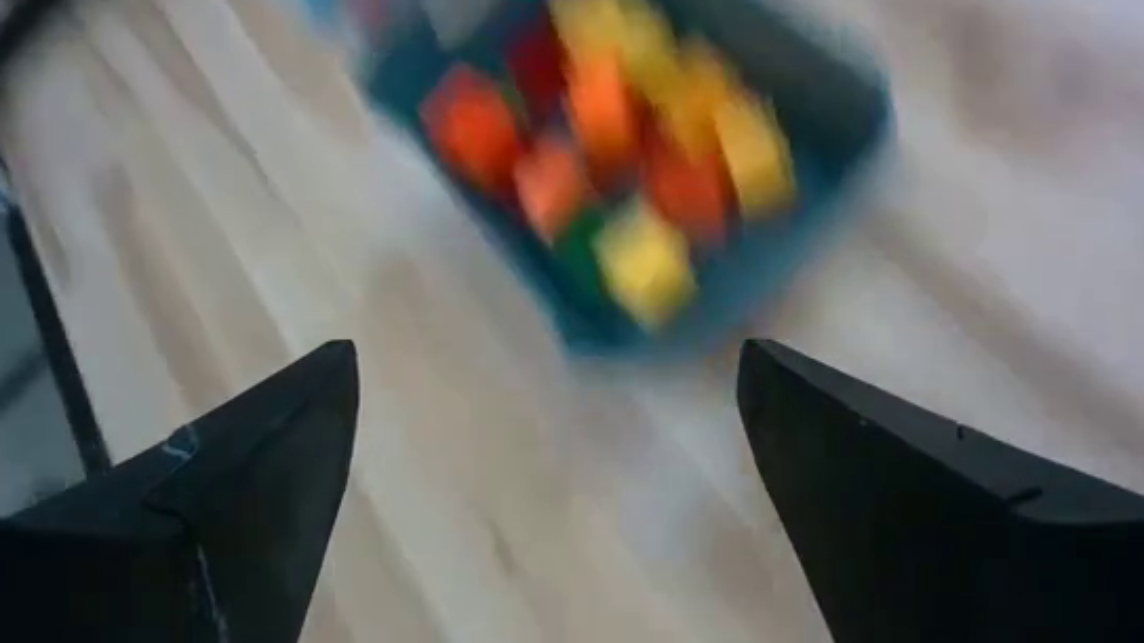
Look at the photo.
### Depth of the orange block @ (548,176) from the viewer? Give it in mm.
Depth: 316 mm.

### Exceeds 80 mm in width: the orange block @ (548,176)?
no

